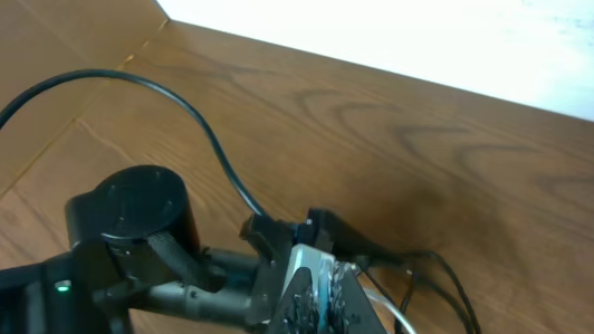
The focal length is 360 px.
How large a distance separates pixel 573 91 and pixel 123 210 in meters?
0.496

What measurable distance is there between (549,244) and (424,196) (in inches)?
5.87

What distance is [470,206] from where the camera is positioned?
17.34 inches

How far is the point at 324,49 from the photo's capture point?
25.93 inches

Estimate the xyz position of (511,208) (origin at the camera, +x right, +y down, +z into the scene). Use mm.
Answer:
(259, 50, 421)

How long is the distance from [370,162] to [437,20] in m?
0.207

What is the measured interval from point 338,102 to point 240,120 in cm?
18.8

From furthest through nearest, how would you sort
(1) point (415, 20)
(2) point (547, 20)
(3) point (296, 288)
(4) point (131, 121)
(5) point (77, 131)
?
(5) point (77, 131), (4) point (131, 121), (1) point (415, 20), (2) point (547, 20), (3) point (296, 288)

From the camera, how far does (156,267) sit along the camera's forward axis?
0.762 feet

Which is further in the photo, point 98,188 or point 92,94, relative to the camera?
point 92,94

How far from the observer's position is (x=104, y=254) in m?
0.219

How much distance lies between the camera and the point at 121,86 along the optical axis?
89.0 cm

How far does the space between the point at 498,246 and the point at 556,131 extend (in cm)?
17.5

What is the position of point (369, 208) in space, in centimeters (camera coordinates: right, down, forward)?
(9.9, 5.7, 49.2)

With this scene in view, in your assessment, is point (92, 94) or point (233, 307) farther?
point (92, 94)

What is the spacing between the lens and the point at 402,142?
1.719ft

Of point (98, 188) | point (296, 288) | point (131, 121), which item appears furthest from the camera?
point (131, 121)

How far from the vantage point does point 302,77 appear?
67.2 centimetres

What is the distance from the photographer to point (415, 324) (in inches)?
15.69

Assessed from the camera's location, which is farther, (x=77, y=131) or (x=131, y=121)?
(x=77, y=131)

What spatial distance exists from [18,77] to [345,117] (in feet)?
2.240

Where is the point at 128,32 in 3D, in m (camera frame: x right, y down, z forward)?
(-0.404, -0.323, 0.896)

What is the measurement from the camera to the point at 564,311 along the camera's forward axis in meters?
0.352
